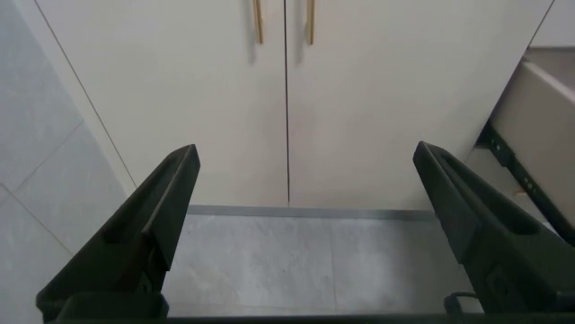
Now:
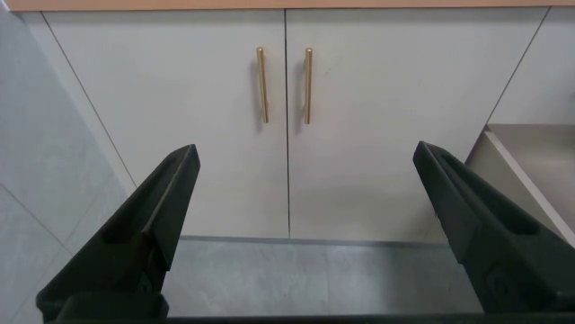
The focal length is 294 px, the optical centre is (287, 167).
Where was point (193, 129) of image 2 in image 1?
[174, 58]
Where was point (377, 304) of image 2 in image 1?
[388, 282]
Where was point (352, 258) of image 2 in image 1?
[359, 232]
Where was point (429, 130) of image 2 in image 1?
[457, 58]
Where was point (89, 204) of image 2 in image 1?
[51, 151]
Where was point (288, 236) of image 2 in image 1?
[288, 205]
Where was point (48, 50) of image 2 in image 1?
out of view
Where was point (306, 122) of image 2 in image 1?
[309, 44]
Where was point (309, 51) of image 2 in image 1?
out of view
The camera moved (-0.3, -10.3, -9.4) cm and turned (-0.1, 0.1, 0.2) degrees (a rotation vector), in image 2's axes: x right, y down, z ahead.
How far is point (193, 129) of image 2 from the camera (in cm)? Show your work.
Same point in image 1: (174, 58)
Lens distortion: small
Corrected for the turn = (174, 58) rotated by (0.1, -0.1, -0.2) degrees = (173, 58)
Shift in y = 58 - 129 = -71 px
Pixels from centre = 58 - 167 = -109 px
Depth = (focal length * move down - pixels from centre * move ahead) / shift = (294 * (-10.3) - (-109) * (-9.4)) / (-71) = (-3028.2 - 1024.6) / (-71) = -4052.8 / (-71) = 57.1 cm
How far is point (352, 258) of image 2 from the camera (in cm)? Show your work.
Same point in image 1: (359, 232)
Lens distortion: small
Corrected for the turn = (359, 232) rotated by (0.1, -0.1, -0.2) degrees = (359, 231)
Shift in y = 231 - 258 = -27 px
Pixels from centre = 231 - 167 = 64 px
Depth = (focal length * move down - pixels from centre * move ahead) / shift = (294 * (-10.3) - 64 * (-9.4)) / (-27) = (-3028.2 - (-601.6)) / (-27) = -2426.6 / (-27) = 89.9 cm
